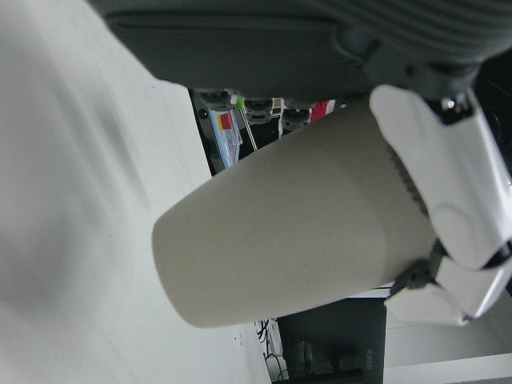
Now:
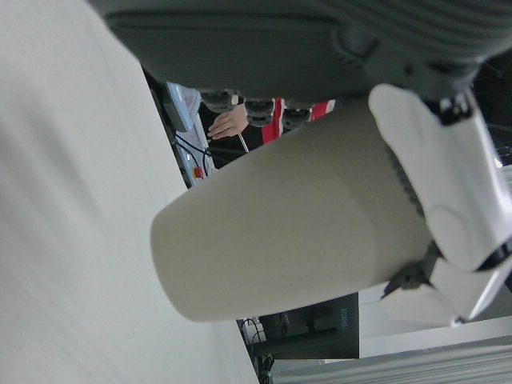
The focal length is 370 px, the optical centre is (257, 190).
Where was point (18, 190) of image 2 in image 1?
[125, 299]
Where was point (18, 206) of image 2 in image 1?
[126, 315]
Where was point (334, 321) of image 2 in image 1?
[360, 361]
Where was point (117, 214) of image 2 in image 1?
hidden
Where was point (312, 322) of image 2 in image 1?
[337, 361]
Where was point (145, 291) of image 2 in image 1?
[206, 362]
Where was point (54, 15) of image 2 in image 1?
[142, 111]
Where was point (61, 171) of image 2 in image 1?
[150, 266]
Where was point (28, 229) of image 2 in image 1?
[132, 336]
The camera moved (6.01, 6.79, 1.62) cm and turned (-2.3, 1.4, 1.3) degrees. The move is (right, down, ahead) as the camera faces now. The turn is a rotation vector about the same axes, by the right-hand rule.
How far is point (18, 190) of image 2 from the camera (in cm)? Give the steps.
Match in image 1: (125, 299)
Lens distortion: small
Corrected for the turn = (125, 299) rotated by (2.3, -1.4, -1.3) degrees = (119, 287)
Disparity in x = 119 - 18 = 101 px
Pixels from centre = 119 - 257 = -138 px
Depth = (focal length · move right - pixels from centre · move ahead) / disparity = (370 · 6.01 - (-138) · 1.62) / 101 = (2223.7 - (-223.56)) / 101 = 2447.26 / 101 = 24.2 cm
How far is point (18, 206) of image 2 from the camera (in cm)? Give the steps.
Match in image 1: (126, 315)
Lens distortion: small
Corrected for the turn = (126, 315) rotated by (2.3, -1.4, -1.3) degrees = (120, 303)
Disparity in x = 120 - 18 = 102 px
Pixels from centre = 120 - 257 = -137 px
Depth = (focal length · move right - pixels from centre · move ahead) / disparity = (370 · 6.01 - (-137) · 1.62) / 102 = (2223.7 - (-221.94)) / 102 = 2445.64 / 102 = 24.0 cm
